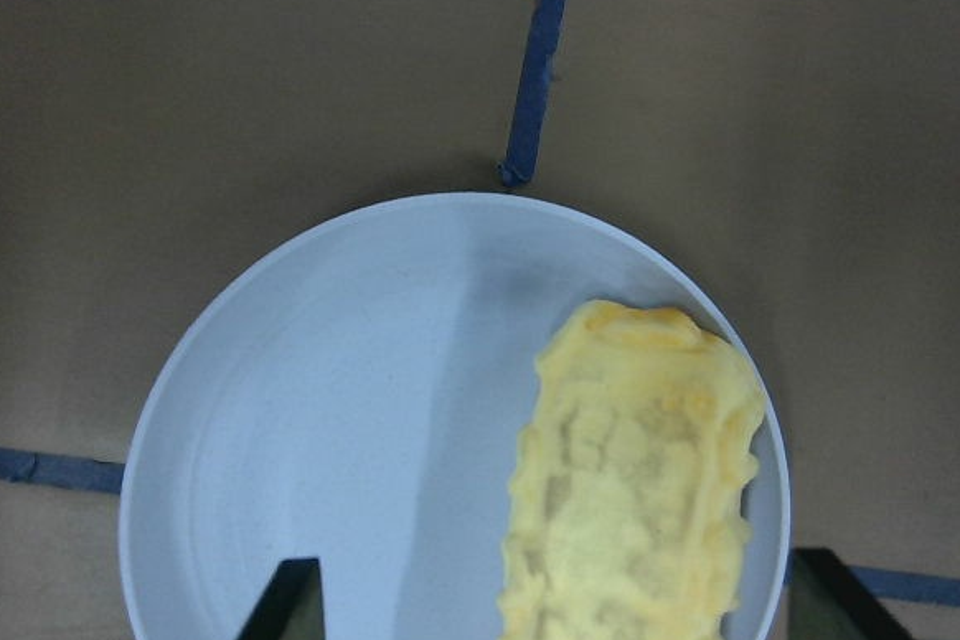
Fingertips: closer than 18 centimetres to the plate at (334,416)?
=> yes
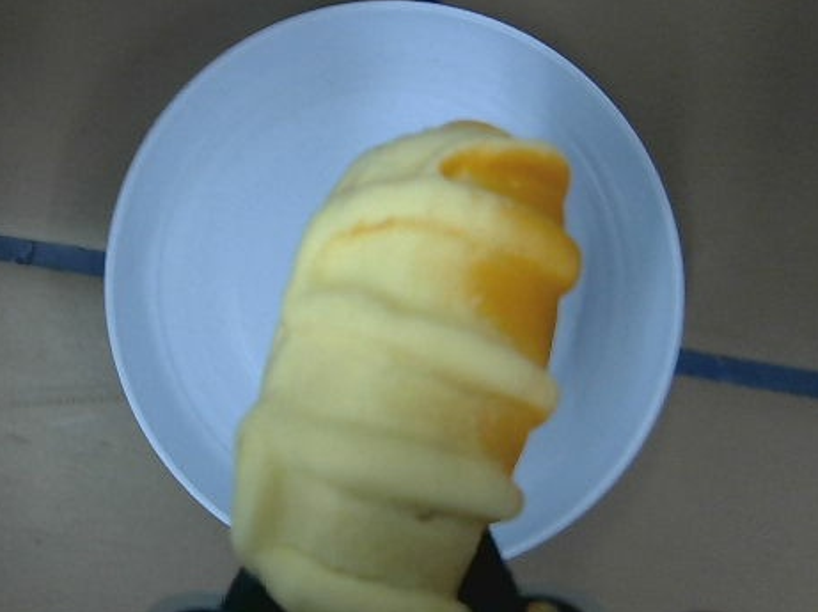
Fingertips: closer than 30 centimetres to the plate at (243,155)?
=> yes
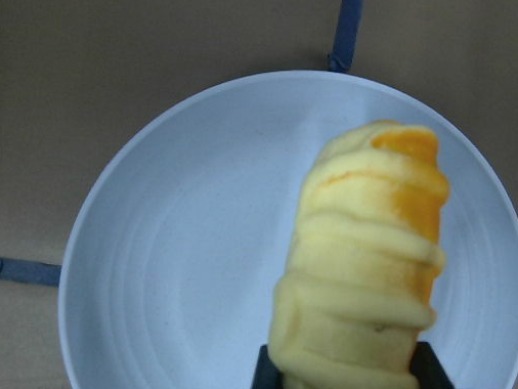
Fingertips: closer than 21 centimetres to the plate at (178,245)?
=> yes
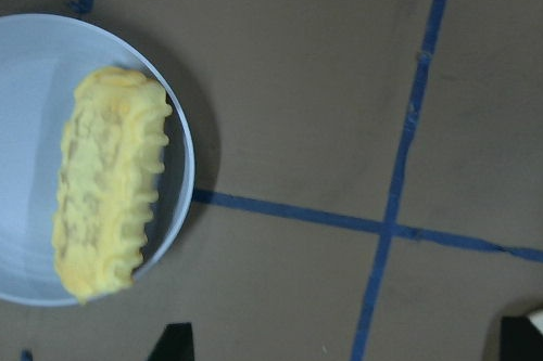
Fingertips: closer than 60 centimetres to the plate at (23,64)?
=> yes
